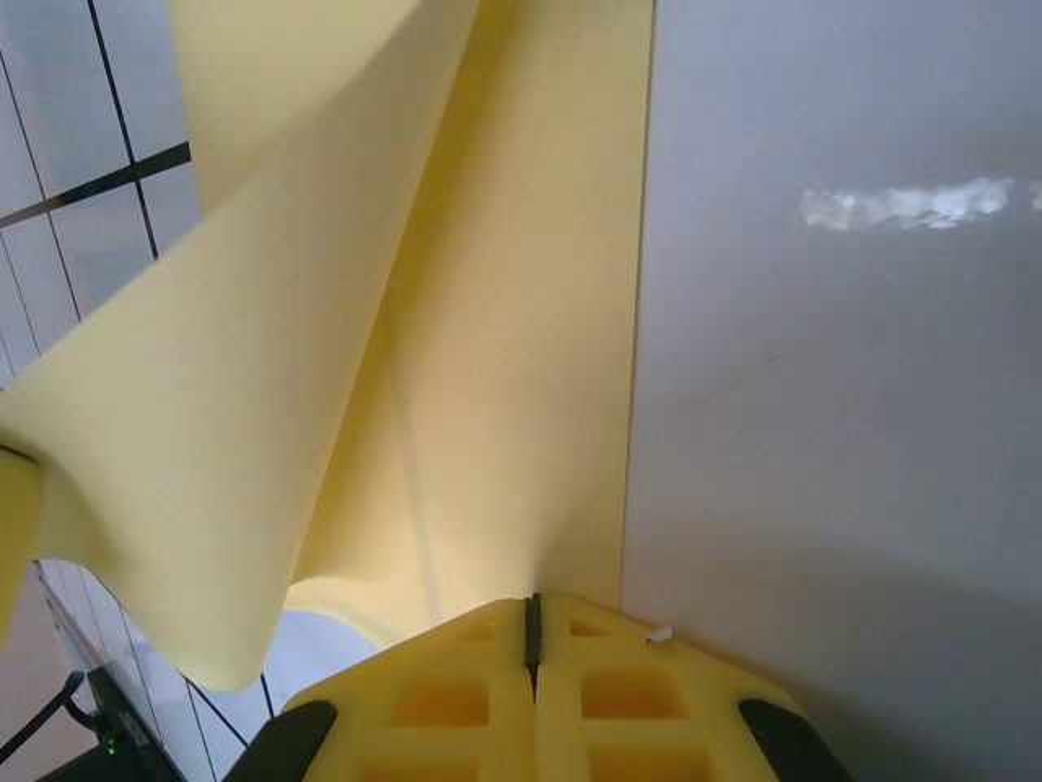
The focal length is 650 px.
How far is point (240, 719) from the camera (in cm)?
23.6
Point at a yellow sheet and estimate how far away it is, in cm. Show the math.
Position in the image: (363, 147)
Endpoints: (85, 323), (631, 355)
Apparent span = sqrt((631 - 85)**2 + (355 - 323)**2) = 547 px
True span ~ 6.2 cm
Depth = focal length * true span / apparent span = 650 * 6.2 / 547 = 7.4 cm
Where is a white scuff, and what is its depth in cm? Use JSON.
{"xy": [909, 207], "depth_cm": 5.0}
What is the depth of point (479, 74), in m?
0.075
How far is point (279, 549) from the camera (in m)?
0.102
